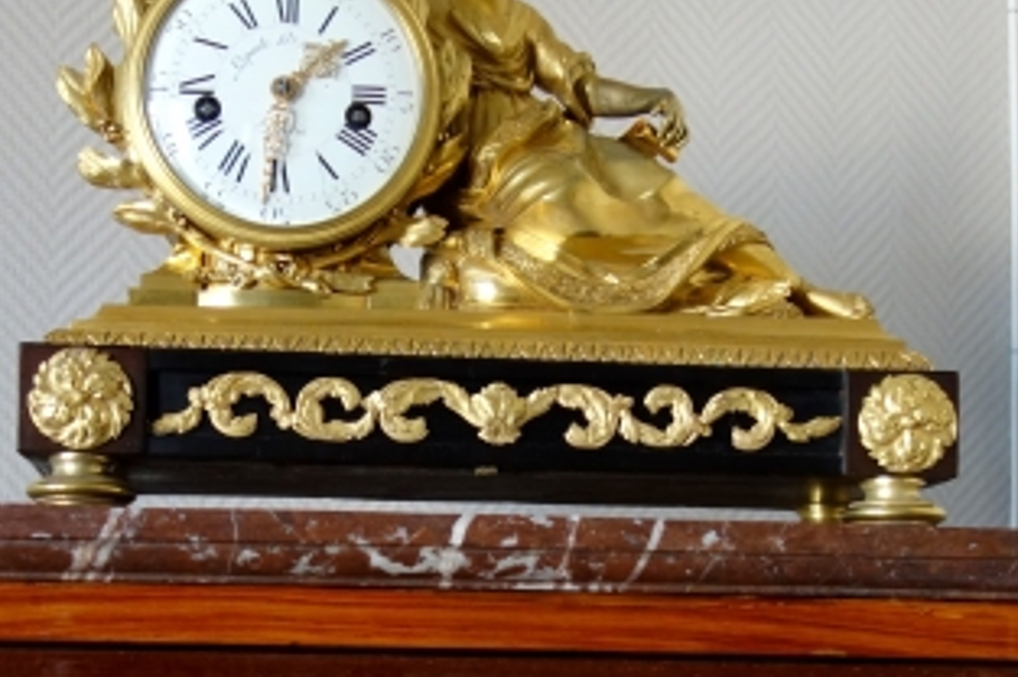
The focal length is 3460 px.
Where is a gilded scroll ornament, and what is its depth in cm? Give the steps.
Location: (486, 411)
Opposite edges: (167, 418), (837, 424)
Size in pixels = sqrt((837 - 167)^2 + (424 - 418)^2) = 670 px
Physical size ≈ 29.9 cm
Distance from the camera = focal length * physical size / size in pixels = 3460 * 29.9 / 670 = 154.4 cm
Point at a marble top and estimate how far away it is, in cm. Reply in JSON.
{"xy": [466, 551], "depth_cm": 142.9}
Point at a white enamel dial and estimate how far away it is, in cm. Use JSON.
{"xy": [284, 96], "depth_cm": 158.2}
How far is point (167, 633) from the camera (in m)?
1.43
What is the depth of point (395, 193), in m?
1.59
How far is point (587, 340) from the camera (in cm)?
156.6
